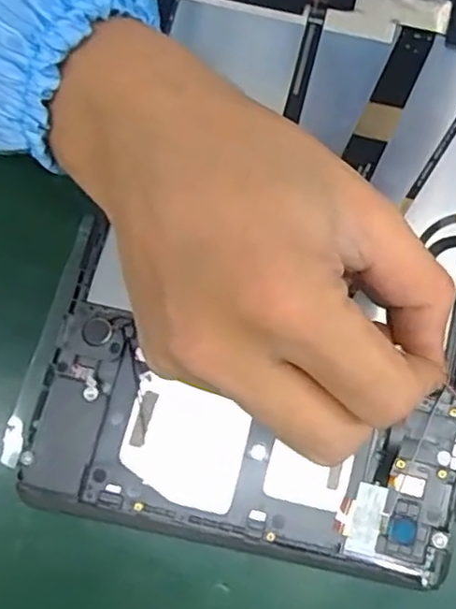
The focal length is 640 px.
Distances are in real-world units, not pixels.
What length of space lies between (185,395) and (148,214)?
7.7 cm

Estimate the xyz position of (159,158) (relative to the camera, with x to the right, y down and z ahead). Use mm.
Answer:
(-18, -42, 188)

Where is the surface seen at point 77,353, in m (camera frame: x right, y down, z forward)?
(-0.051, 0.017, 0.242)

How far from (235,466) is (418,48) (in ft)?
0.571

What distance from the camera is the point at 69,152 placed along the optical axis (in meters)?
0.217

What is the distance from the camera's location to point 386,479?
0.714ft

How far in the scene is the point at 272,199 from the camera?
0.169 meters

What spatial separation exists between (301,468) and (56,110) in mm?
143

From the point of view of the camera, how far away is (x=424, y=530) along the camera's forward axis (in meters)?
0.213

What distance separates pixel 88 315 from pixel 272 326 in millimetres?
104

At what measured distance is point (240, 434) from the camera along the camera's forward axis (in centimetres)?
23.2

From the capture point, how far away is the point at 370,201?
7.54 inches

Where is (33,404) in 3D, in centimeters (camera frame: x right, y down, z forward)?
(-6.6, 3.4, 24.3)

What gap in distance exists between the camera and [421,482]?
0.711 feet

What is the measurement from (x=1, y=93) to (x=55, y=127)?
23mm

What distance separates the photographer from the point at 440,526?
0.697 ft

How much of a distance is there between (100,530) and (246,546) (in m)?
0.061

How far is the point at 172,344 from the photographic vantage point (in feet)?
0.566
